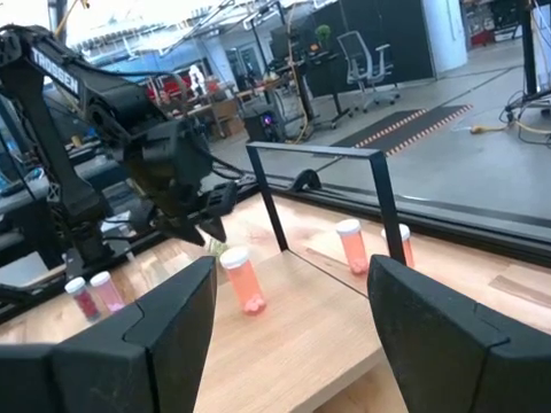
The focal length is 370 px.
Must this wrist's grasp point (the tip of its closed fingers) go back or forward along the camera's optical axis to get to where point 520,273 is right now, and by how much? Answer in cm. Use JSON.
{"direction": "forward", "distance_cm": 27.2}

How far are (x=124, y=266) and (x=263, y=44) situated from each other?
4641 millimetres

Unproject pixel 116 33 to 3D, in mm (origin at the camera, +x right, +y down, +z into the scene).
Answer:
(-1739, -1888, 3949)

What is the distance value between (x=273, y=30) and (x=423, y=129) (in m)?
2.475

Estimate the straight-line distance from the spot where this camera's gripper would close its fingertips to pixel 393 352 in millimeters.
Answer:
34

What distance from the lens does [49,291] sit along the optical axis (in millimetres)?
656

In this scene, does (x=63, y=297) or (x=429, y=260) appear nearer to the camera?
(x=429, y=260)

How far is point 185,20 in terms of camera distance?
14.117 feet

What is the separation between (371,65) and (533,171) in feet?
9.295

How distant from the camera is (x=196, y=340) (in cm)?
8.4

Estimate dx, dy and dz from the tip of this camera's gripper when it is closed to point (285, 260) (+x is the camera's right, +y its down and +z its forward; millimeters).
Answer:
(6, 47, 341)

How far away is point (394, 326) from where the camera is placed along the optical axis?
90 millimetres

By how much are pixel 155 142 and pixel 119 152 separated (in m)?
0.051

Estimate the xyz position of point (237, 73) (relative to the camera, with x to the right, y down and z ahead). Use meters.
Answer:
(-0.507, -1.730, 4.812)

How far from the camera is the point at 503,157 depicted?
237.0cm

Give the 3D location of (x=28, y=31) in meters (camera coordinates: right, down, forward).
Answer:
(-0.340, -0.241, 0.490)

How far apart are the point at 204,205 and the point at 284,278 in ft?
0.595

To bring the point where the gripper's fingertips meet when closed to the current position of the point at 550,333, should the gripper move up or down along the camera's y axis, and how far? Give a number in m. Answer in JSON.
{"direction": "down", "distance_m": 0.086}

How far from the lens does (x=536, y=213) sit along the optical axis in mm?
1746

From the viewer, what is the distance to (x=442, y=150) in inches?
109.08

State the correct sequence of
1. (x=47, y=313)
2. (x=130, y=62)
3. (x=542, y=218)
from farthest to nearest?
(x=130, y=62) > (x=542, y=218) > (x=47, y=313)

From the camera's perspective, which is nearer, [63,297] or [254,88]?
[63,297]

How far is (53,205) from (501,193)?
2119 mm

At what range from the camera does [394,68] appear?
4.649 m

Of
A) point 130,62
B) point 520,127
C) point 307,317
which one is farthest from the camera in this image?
point 130,62

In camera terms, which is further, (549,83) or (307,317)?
(549,83)

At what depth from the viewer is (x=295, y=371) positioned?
0.285m
